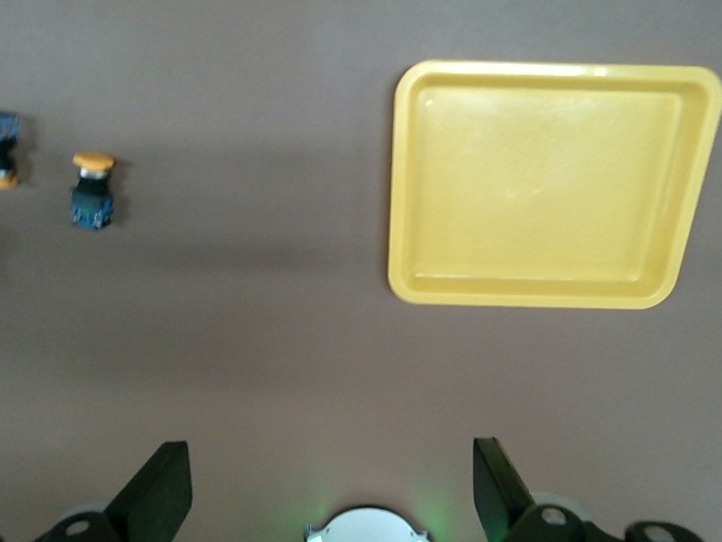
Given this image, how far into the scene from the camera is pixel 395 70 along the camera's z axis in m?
0.502

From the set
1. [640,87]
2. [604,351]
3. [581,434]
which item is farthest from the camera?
[581,434]

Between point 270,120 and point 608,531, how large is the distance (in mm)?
744

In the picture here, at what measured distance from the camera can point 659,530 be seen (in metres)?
0.095

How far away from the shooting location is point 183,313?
605 mm

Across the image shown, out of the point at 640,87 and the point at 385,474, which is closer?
the point at 640,87

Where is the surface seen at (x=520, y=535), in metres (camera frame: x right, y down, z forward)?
(0.033, 0.054, 0.098)

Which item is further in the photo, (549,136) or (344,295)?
(344,295)

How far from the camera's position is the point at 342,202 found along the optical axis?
0.552 metres

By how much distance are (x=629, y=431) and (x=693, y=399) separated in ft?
0.301

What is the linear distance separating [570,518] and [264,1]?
52.1 centimetres

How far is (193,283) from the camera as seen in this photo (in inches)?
23.26

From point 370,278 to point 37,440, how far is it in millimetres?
531

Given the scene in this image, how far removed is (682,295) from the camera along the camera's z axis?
579 mm

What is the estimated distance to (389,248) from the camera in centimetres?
56.8

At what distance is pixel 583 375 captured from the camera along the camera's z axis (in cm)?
62.0

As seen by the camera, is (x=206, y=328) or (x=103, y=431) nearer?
(x=206, y=328)

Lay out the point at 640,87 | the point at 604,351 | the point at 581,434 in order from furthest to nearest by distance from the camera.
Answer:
1. the point at 581,434
2. the point at 604,351
3. the point at 640,87

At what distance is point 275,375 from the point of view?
63.2cm

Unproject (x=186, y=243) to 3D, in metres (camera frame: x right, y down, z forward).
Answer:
(-0.208, -0.033, 0.574)

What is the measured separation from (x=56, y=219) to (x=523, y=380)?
0.610m

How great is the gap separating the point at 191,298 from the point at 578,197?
0.475 metres

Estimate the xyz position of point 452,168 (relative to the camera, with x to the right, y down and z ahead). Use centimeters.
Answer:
(10.1, -11.3, 53.5)
